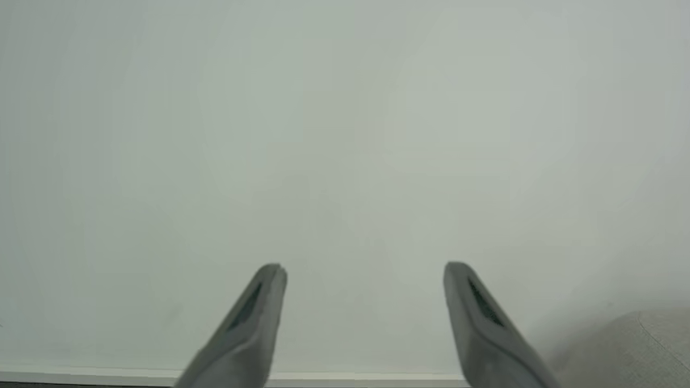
Q1. How far off is the spot at pixel [408, 196] from whoever took this picture in m?
A1. Measured from the camera, the spot at pixel [408, 196] is 0.571 metres away.

Q2. What distance separates the spot at pixel [299, 370] from the camera in m?
A2. The distance between the camera and the spot at pixel [299, 370] comes out to 0.668 metres.

Q3. Give me the range from the camera to the spot at pixel [511, 52]. [m]
A3. The picture puts the spot at pixel [511, 52] at a depth of 0.518 metres.

Q4. Judging by depth only, is the spot at pixel [671, 301] nearer to the viewer than the spot at pixel [378, 226]? Yes or no?
A4. no

Q5. Guess how far the spot at pixel [268, 225] is from the lens. [m]
A5. The picture puts the spot at pixel [268, 225] at a depth of 0.559 metres.

Q6. So how far away from us is the spot at pixel [476, 209] in this picture in m?
A6. Measured from the camera, the spot at pixel [476, 209] is 0.594 metres away.

